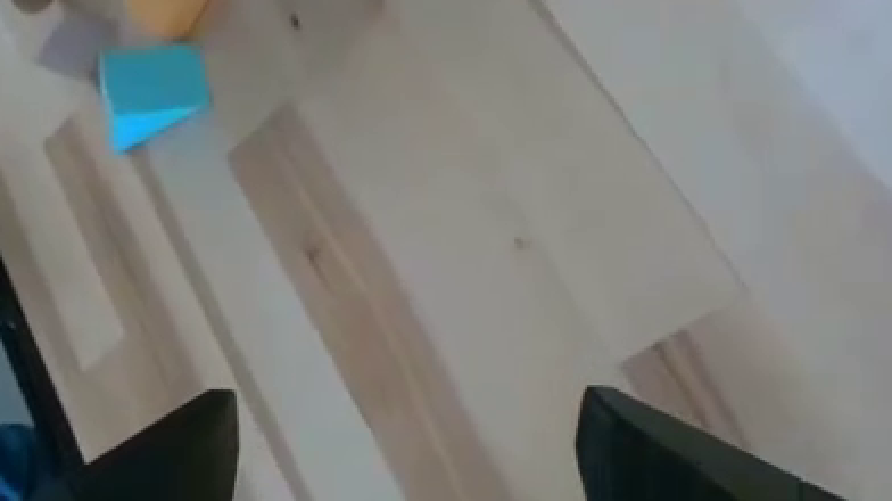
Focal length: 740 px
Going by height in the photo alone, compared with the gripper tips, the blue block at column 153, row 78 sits higher.
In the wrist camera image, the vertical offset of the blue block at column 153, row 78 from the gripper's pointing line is 33 mm up.
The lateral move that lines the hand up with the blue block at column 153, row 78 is 90 mm to the left.
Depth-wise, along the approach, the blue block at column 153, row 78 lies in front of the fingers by 227 mm.
